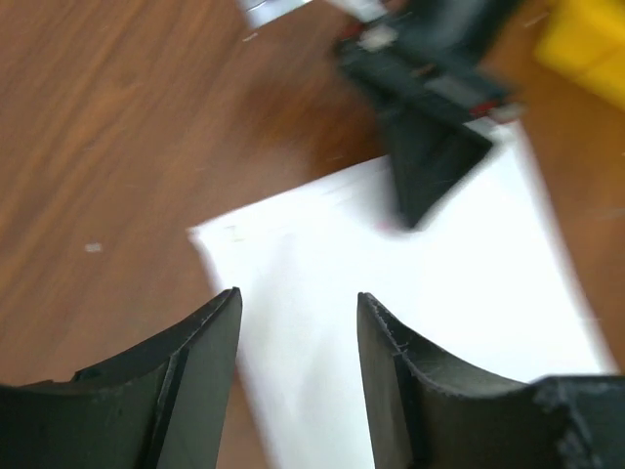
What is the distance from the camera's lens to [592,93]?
316mm

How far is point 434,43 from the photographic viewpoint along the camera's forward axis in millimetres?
174

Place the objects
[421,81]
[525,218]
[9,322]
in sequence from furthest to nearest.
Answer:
[525,218], [9,322], [421,81]

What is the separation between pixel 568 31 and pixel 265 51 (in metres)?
0.235

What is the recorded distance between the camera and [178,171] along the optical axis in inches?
10.29

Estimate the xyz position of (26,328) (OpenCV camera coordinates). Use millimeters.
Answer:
(-181, 56, 233)

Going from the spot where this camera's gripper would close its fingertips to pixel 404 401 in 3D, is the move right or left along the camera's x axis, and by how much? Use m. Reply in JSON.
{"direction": "right", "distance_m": 0.024}

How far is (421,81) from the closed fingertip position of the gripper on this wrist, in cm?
12.0

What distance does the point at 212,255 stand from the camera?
0.834 feet

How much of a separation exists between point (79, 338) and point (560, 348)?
1.064 ft

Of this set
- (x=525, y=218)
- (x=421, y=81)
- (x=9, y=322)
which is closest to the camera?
(x=421, y=81)

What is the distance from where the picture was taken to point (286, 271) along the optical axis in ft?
0.847

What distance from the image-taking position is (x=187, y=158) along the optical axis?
264mm

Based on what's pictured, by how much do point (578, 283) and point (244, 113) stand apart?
0.279 meters

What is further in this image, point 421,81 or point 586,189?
point 586,189

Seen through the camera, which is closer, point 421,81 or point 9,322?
point 421,81

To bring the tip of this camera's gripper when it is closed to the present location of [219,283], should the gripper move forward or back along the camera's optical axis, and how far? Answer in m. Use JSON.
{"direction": "forward", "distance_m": 0.103}

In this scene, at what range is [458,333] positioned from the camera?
26.2 centimetres

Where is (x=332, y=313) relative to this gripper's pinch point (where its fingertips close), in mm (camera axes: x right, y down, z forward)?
(17, 26, 108)

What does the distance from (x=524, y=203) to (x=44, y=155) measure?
34.3 centimetres

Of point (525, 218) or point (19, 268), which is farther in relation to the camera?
point (525, 218)

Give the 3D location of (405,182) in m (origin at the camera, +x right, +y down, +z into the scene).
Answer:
(0.052, -0.033, 0.228)

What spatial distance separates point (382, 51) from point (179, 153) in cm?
15.7

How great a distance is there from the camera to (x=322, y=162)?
27.6 centimetres

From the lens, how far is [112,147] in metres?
0.259

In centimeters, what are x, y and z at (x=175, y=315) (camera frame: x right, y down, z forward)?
(-9.3, 5.0, 24.5)

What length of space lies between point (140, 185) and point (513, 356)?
28.3 centimetres
